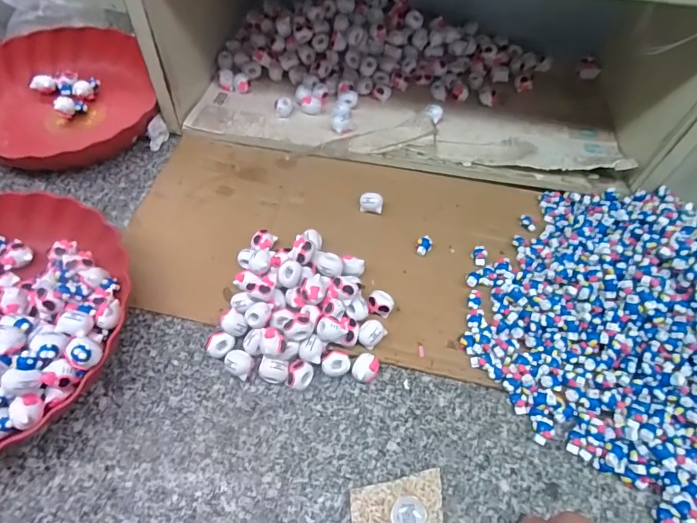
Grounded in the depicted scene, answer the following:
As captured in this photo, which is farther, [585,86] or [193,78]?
[585,86]

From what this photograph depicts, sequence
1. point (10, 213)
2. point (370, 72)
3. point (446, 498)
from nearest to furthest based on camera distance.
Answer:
1. point (446, 498)
2. point (10, 213)
3. point (370, 72)

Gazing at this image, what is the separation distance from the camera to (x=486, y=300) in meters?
0.431

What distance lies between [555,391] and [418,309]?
5.56 inches

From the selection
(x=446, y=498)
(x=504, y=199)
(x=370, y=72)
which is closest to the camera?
(x=446, y=498)

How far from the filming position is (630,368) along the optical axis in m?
0.387

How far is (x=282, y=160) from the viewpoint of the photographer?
20.78 inches

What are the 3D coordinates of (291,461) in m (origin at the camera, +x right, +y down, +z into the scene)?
(-0.047, 0.166, 0.355)

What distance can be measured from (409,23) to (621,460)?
1.886 ft

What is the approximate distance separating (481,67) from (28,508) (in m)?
0.707

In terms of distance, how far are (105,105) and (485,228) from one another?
1.693 feet

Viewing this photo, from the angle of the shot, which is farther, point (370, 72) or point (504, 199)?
point (370, 72)

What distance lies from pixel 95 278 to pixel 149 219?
0.094 metres

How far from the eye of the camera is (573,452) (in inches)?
14.39

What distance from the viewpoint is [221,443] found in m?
0.359

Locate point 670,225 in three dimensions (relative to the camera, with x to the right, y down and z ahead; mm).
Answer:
(331, -37, 439)

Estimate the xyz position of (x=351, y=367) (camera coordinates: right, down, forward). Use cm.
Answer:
(0.3, 9.7, 38.9)

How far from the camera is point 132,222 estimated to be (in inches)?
18.46

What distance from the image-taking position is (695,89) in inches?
16.54

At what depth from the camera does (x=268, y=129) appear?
53.9cm

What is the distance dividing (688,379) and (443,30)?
1.671ft

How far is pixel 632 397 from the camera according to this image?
0.379 m
